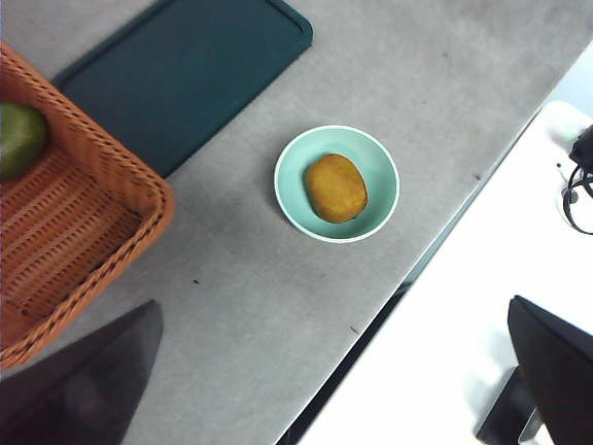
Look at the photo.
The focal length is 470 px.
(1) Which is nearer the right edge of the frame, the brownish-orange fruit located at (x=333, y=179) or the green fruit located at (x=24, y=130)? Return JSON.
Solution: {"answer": "the brownish-orange fruit"}
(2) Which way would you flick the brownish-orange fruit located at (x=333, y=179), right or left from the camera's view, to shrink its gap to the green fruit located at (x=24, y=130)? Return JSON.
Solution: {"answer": "left"}
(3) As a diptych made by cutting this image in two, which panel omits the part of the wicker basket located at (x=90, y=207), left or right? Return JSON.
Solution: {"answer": "right"}
